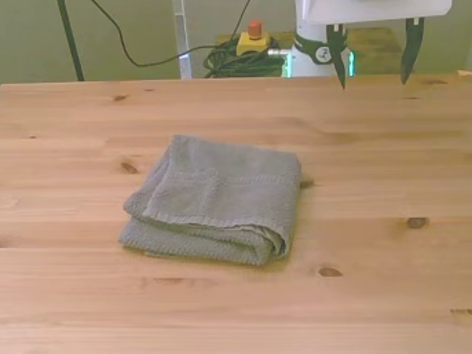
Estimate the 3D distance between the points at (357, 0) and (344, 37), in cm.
5.5
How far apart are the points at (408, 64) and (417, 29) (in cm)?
5.0
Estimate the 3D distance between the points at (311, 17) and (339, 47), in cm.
6.1
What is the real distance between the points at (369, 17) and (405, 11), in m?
0.047
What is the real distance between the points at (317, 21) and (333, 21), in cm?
2.2
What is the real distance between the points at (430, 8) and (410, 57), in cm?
7.2
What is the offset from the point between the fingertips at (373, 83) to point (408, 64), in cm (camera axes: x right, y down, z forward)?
4.2, -2.5, -2.5
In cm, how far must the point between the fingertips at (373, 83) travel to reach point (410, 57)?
6.4
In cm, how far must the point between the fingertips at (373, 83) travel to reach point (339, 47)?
8.1
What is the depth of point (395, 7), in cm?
71.8
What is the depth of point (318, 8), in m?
0.720
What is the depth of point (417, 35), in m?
0.741
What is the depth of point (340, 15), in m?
0.724
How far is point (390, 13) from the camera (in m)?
0.721
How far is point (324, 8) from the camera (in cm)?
72.0
